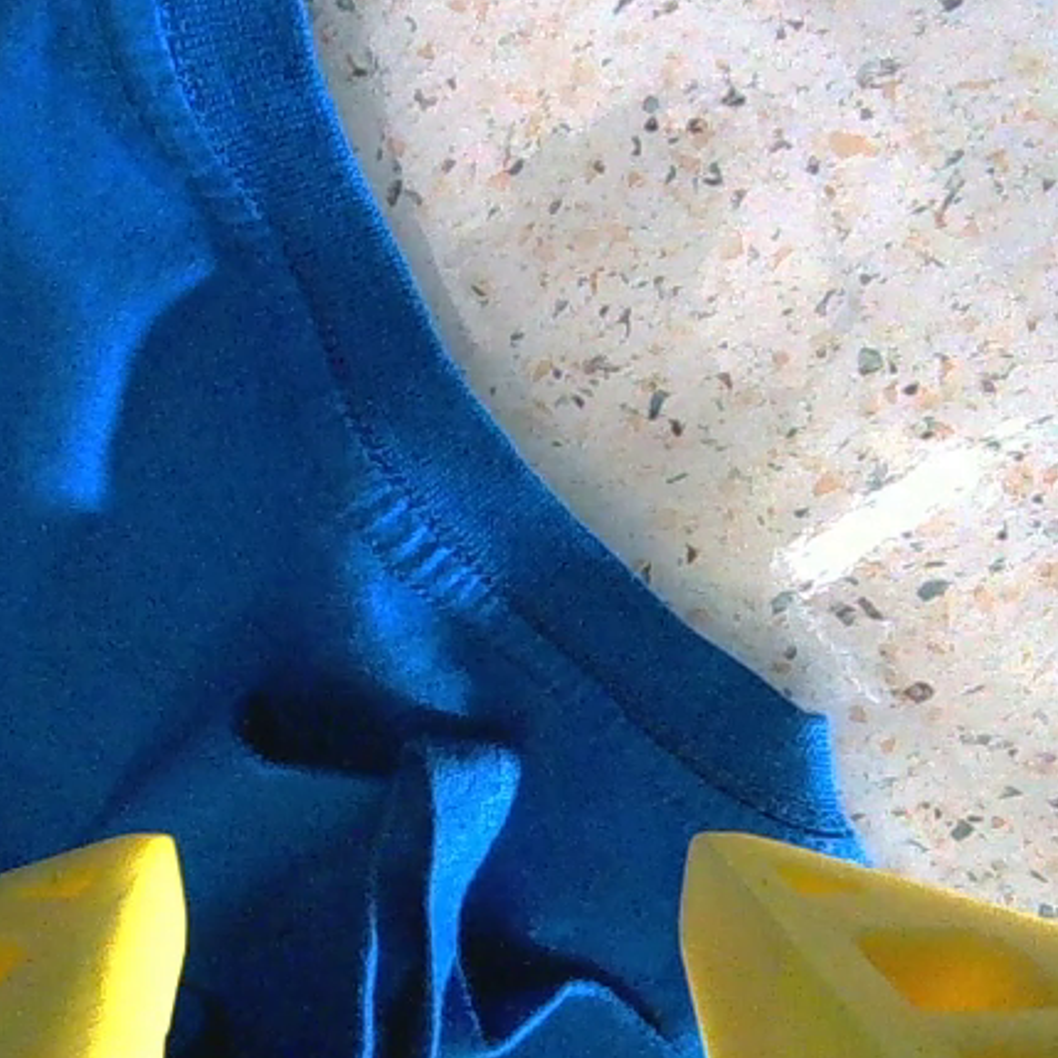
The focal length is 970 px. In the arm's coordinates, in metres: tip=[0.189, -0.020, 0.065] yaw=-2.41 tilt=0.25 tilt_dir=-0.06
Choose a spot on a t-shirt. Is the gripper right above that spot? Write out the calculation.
T-shirt: at (75, 499)
Going straight down, the gripper lands at: (489, 669)
Offset right in the picture ~ -0.064 m
Offset up in the picture ~ 0.023 m
Picture right, in the arm's axes = (cos(yaw), sin(yaw)) = (cos(-2.41), sin(-2.41)) = (-0.744, -0.668)
Picture up, in the arm's axes = (-sin(yaw), cos(yaw)) = (0.668, -0.744)
Move = offset right * picture right + offset up * picture up = -0.064 * (-0.744, -0.668) + 0.023 * (0.668, -0.744) = (0.063, 0.026) m
New position = tip + move = (0.189, -0.020) + (0.063, 0.026) = (0.252, 0.006) m
Distance to move = sqrt(0.063**2 + 0.026**2) = 0.068 m
Lined up (within 0.02 m)? 0.068 >= 0.02, so no
